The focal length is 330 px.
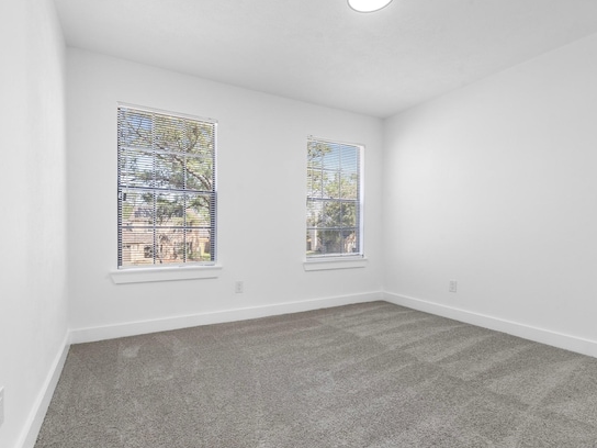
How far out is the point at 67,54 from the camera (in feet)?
9.29

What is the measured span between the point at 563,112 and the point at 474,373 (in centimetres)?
230

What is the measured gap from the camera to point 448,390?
6.87ft

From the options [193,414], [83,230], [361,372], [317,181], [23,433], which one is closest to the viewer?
[23,433]

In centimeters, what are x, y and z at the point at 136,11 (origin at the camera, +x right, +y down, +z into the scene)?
(-116, -152, 238)

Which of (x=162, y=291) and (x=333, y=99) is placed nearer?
(x=162, y=291)

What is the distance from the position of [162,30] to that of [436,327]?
3.64m

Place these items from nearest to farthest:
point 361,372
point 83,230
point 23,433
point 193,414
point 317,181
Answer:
point 23,433 < point 193,414 < point 361,372 < point 83,230 < point 317,181

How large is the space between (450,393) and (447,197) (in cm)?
238

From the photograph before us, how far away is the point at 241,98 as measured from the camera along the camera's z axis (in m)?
3.66

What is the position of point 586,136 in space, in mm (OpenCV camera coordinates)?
(2326, -704, 2746)

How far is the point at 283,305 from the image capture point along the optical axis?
152 inches

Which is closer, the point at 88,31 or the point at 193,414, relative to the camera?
the point at 193,414

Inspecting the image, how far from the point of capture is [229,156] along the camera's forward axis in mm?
3571

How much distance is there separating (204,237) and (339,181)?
6.35 ft

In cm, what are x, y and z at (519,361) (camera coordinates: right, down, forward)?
(169, 105, 256)

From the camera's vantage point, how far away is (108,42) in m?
2.76

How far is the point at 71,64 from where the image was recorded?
9.34ft

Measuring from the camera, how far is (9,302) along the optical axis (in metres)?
1.26

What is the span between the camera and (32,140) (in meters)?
1.61

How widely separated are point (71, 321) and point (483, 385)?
127 inches

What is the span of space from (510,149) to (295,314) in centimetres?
278

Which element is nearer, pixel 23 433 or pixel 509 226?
pixel 23 433
